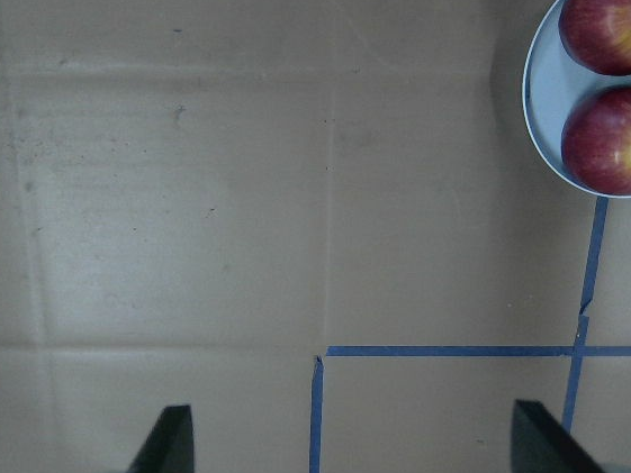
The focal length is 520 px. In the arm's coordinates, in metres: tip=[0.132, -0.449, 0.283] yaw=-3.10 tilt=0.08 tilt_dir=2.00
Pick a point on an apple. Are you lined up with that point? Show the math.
Apple: at (614, 145)
Where the gripper would land: (316, 236)
Error right in the picture ≈ 0.207 m
Error up in the picture ≈ 0.072 m
Picture right, in the arm's axes = (cos(yaw), sin(yaw)) = (cos(-3.10), sin(-3.10)) = (-0.999, -0.042)
Picture up, in the arm's axes = (-sin(yaw), cos(yaw)) = (0.042, -0.999)
Move = error right × picture right + error up × picture up = 0.207 × (-0.999, -0.042) + 0.072 × (0.042, -0.999) = (-0.204, -0.081) m
New position = tip + move = (0.132, -0.449) + (-0.204, -0.081) = (-0.072, -0.530) m
Distance to move = √((-0.204)² + (-0.081)²) = 0.219 m
Lined up (within 0.02 m)? 0.219 ≥ 0.02, so no
